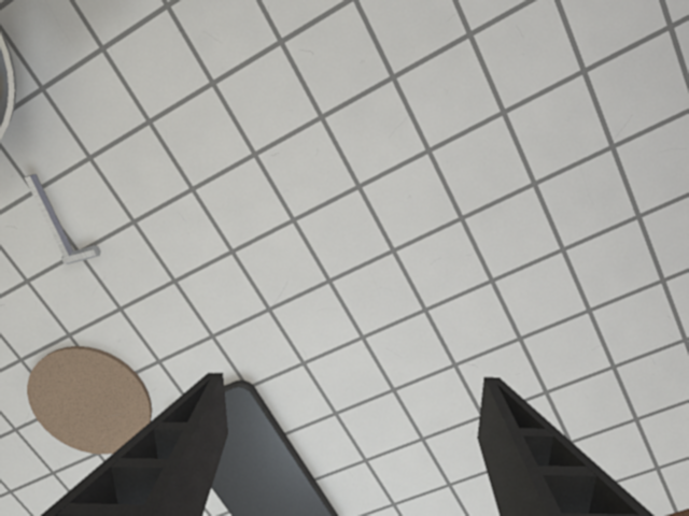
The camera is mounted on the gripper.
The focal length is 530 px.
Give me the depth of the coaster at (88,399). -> 39.0cm
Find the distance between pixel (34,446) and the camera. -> 41.5cm
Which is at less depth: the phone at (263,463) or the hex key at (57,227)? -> the hex key
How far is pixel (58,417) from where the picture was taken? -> 39.8cm
